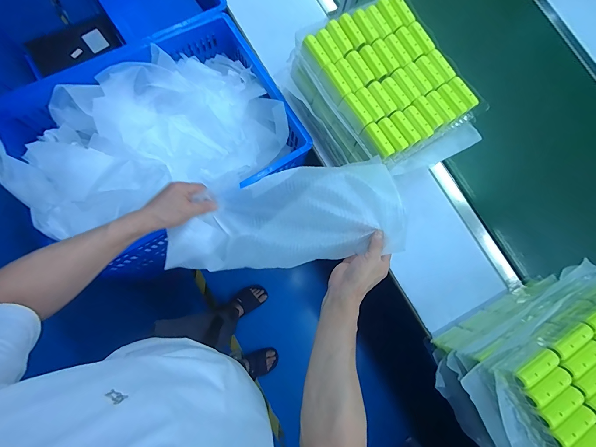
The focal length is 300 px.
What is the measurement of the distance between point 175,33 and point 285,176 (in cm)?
61.1

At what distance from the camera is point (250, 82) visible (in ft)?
2.767

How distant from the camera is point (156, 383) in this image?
30.6cm

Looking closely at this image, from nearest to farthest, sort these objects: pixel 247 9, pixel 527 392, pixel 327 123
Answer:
1. pixel 527 392
2. pixel 327 123
3. pixel 247 9

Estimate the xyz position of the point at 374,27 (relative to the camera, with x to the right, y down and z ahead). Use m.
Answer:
(0.165, -0.424, 0.646)

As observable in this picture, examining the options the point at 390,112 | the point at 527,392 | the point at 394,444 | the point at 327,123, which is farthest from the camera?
the point at 394,444

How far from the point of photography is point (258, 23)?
2.880 ft

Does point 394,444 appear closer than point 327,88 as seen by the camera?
No

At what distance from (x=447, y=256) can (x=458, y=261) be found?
3.1 centimetres

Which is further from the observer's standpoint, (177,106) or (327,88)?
(177,106)

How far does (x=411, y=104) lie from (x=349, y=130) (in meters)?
0.136

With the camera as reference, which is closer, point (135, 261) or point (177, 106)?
point (135, 261)

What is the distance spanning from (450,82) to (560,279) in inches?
19.17

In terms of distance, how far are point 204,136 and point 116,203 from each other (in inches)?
11.77

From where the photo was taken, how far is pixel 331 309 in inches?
18.03

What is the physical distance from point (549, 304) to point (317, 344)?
0.490 m

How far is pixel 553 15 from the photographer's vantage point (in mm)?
1135

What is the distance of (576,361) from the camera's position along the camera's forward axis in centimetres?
47.9

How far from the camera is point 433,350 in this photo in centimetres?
68.6

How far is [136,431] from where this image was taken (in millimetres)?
239

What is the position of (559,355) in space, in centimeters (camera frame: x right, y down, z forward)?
(41.9, 21.2, 47.8)

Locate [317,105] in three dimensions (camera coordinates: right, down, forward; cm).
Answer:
(4.7, -28.2, 71.1)

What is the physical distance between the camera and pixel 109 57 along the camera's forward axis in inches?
30.24
